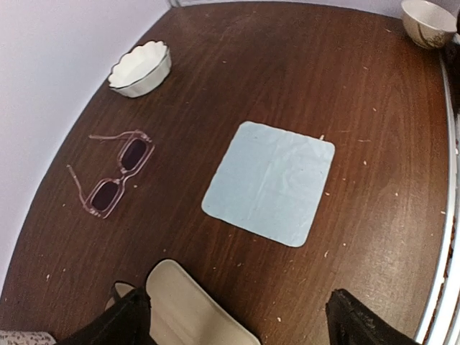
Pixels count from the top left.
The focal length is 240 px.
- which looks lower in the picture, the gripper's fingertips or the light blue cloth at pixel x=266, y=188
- The gripper's fingertips are lower in the picture.
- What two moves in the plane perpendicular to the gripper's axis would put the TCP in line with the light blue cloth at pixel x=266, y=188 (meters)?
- The sideways and vertical offset from the gripper's axis to the light blue cloth at pixel x=266, y=188 is 0.033 meters right and 0.042 meters down.
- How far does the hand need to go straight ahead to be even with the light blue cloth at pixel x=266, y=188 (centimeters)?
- Around 19.6 centimeters to go.
